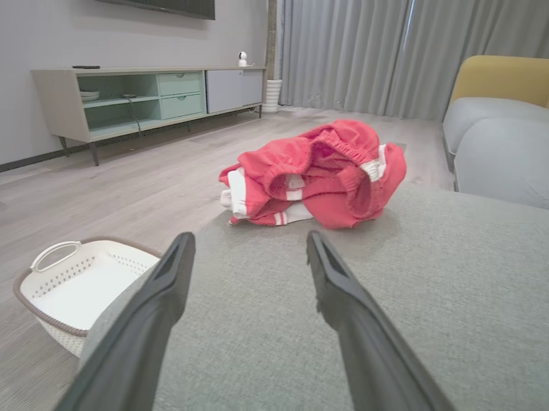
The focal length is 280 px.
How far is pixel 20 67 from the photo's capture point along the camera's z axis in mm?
1359

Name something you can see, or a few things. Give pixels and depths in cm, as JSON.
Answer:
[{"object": "TV cabinet", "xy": [140, 96], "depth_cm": 175.2}, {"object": "garment", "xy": [318, 172], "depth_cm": 33.4}]

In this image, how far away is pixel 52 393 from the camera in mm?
454

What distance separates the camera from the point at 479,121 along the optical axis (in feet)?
4.66

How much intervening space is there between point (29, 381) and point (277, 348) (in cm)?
59.7

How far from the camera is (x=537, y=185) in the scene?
24.70 inches

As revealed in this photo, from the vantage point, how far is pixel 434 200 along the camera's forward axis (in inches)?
16.42

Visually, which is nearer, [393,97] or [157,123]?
[157,123]

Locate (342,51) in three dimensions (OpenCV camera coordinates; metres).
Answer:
(0.812, -1.855, 3.499)

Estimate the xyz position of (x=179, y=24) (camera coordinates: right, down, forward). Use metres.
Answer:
(-0.749, -1.445, 2.194)

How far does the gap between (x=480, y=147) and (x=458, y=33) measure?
270.5 cm

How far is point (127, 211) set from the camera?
3.563ft

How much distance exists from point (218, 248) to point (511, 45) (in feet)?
12.67

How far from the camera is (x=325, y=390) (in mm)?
177

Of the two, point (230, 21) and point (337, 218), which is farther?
point (230, 21)

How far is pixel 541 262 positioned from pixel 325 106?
3.80m

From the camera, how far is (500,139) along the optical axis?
101.8cm

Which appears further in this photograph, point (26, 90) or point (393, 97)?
point (393, 97)
